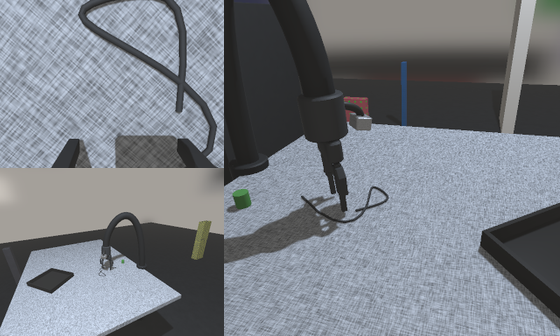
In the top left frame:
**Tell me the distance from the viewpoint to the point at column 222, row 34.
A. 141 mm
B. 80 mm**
A.

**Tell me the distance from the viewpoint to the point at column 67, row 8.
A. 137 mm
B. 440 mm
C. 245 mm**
A.

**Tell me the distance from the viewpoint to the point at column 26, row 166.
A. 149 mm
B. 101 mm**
A.

